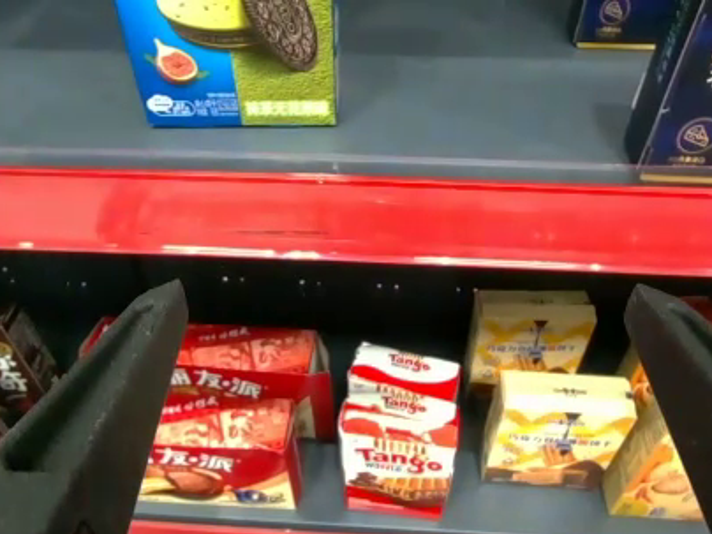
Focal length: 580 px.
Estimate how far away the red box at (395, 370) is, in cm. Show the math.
Physical size ≈ 9.8 cm
Endpoints: (351, 366), (459, 376)
Size in pixels = √((459 - 351)² + (376 - 366)²) = 108 px
Depth = focal length · physical size / size in pixels = 580 · 9.8 / 108 = 52.6 cm
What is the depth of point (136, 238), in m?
0.293
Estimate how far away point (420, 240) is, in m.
0.283
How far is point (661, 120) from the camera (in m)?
0.241
